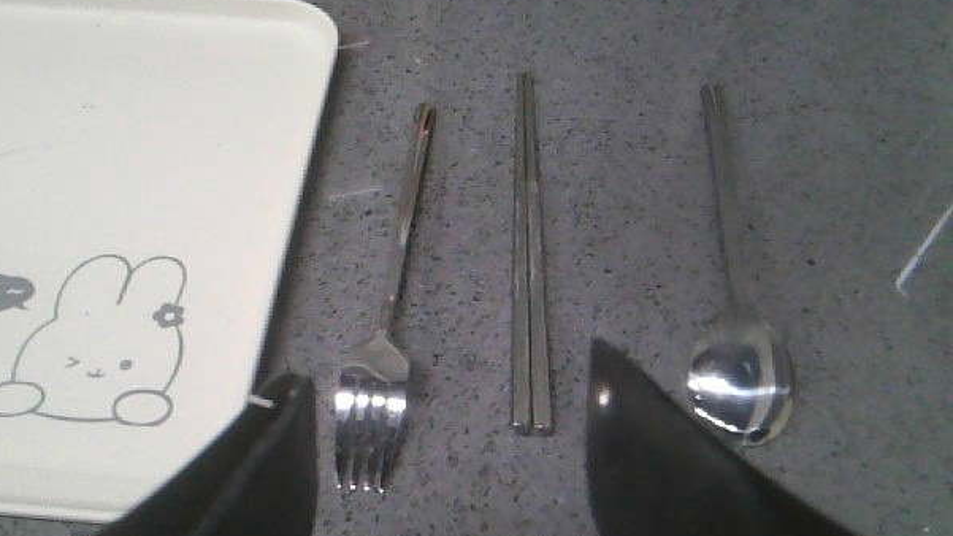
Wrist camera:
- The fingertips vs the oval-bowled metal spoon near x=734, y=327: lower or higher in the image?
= lower
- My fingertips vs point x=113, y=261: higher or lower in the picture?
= lower
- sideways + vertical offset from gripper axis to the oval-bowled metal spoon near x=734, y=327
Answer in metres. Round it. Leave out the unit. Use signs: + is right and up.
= [+0.11, -0.07]
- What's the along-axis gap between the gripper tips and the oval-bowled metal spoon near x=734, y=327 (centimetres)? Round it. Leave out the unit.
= 16
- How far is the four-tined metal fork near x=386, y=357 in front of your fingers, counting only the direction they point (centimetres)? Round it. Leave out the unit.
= 15
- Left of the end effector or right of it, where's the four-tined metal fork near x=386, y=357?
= left
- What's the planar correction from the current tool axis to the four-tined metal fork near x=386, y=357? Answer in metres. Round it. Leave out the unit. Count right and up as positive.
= [-0.02, -0.08]
